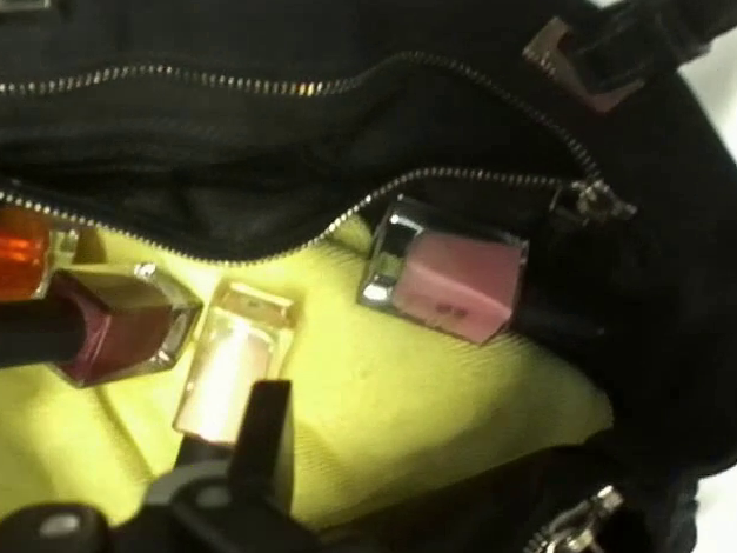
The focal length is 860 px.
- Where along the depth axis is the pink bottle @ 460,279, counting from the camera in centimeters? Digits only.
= 24.7
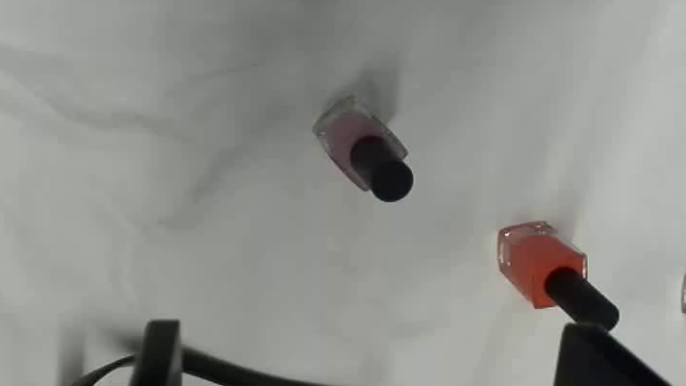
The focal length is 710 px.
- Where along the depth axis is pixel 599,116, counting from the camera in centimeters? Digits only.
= 38.4
